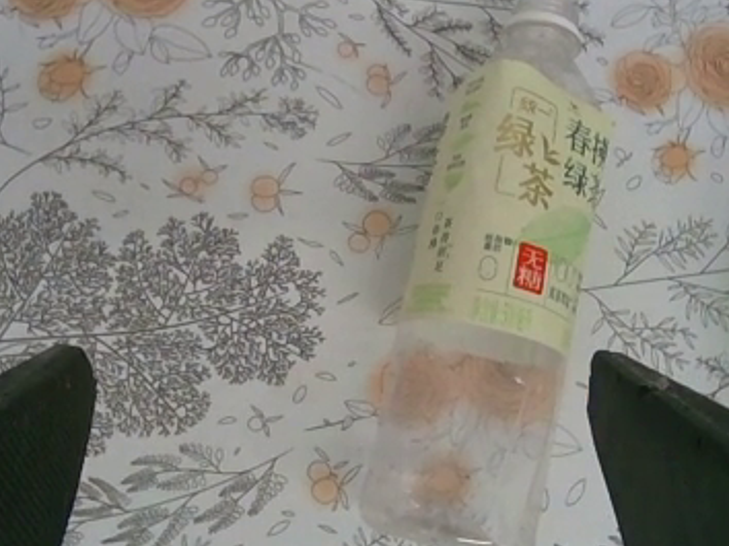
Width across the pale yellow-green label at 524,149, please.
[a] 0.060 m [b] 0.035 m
[a] 0.060 m
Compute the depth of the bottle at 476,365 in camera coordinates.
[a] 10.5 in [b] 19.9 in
[a] 10.5 in
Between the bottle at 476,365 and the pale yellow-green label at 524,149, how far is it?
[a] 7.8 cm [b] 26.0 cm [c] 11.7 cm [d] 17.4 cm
[a] 7.8 cm
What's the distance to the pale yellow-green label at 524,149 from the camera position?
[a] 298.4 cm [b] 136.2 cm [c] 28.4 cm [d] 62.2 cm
[c] 28.4 cm
